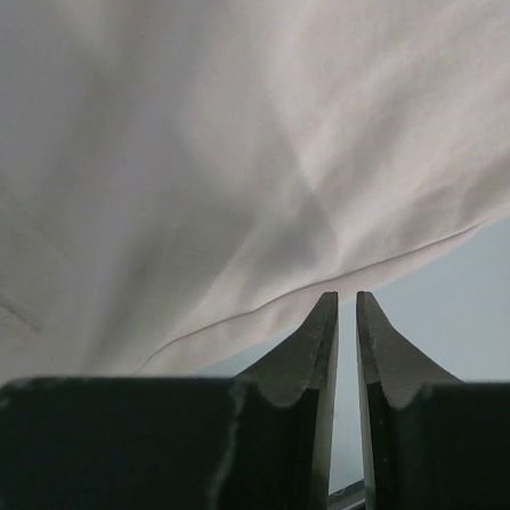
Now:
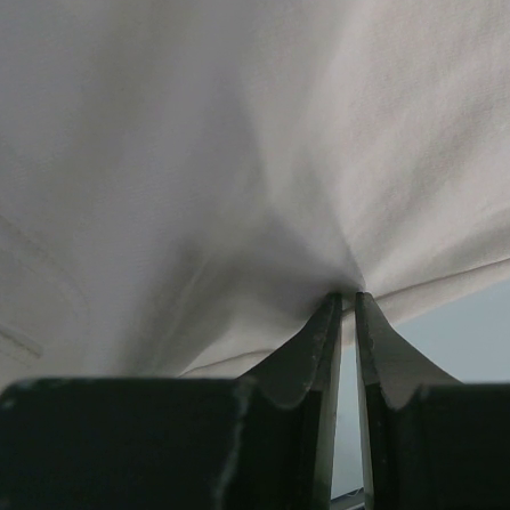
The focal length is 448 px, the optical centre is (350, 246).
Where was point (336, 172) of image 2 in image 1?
[288, 156]
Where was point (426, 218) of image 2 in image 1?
[370, 195]
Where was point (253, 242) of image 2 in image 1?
[224, 220]
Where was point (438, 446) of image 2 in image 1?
on the gripper
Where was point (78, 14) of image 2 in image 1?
[75, 29]
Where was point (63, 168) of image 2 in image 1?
[63, 154]
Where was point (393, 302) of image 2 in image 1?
[353, 279]
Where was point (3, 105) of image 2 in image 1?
[17, 102]
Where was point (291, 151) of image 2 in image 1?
[249, 137]
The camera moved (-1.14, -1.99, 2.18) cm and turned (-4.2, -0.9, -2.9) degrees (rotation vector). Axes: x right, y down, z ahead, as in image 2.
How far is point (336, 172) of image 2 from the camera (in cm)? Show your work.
Same point in image 1: (288, 156)
Lens distortion: small
Corrected for the turn = (288, 156) rotated by (4.2, 0.9, 2.9) degrees = (300, 119)
Parallax in y = 119 − 172 = -53 px
Pixels from centre = 119 − 246 = -127 px
Depth = (focal length × move down − pixels from centre × move ahead) / parallax = (448 × (-1.99) − (-127) × 2.18) / (-53) = (-891.52 − (-276.86)) / (-53) = -614.66 / (-53) = 11.6 cm
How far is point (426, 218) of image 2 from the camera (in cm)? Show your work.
Same point in image 1: (370, 195)
Lens distortion: small
Corrected for the turn = (370, 195) rotated by (4.2, 0.9, 2.9) degrees = (381, 163)
Parallax in y = 163 − 218 = -55 px
Pixels from centre = 163 − 246 = -83 px
Depth = (focal length × move down − pixels from centre × move ahead) / parallax = (448 × (-1.99) − (-83) × 2.18) / (-55) = (-891.52 − (-180.94)) / (-55) = -710.58 / (-55) = 12.9 cm
